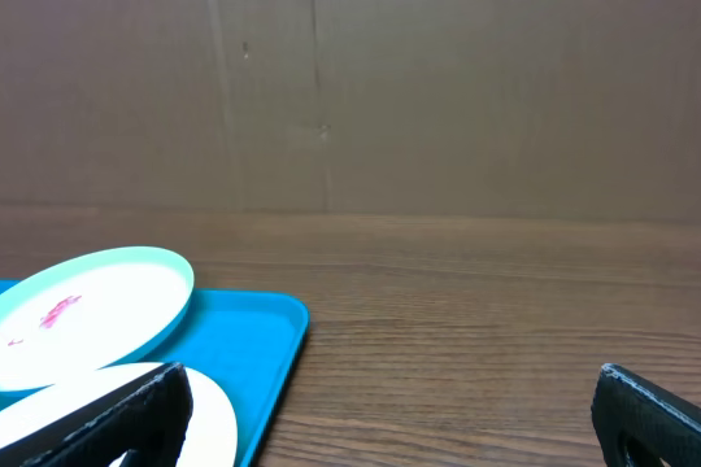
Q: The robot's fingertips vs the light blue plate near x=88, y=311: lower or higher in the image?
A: lower
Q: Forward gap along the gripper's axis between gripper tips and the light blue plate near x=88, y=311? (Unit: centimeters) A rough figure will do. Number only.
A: 26
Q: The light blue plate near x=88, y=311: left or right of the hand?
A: left
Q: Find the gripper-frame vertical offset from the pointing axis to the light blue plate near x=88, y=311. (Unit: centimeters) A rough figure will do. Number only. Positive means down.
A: 17
